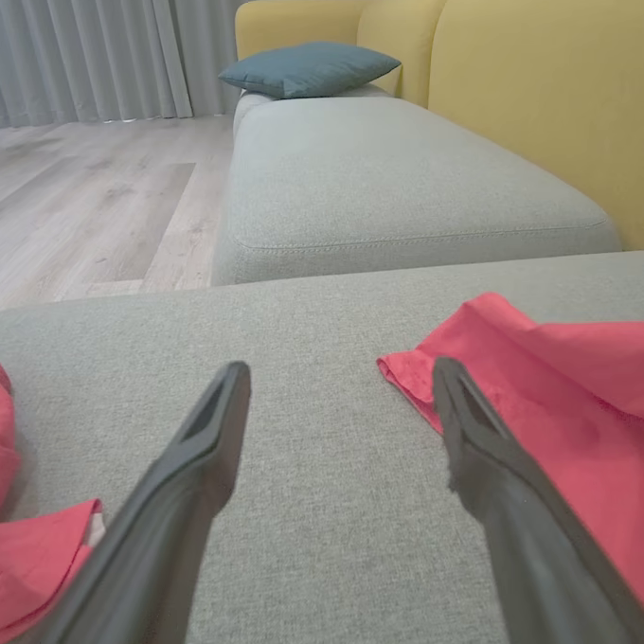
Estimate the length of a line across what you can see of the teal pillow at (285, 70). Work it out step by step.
Actual size ≈ 64.7 cm
Endpoints: (221, 74), (397, 65)
Apparent size = √((397 − 221)² + (74 − 65)²) = 176 px
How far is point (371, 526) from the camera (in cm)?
20.1
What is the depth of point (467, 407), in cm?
9.0
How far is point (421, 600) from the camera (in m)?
0.175
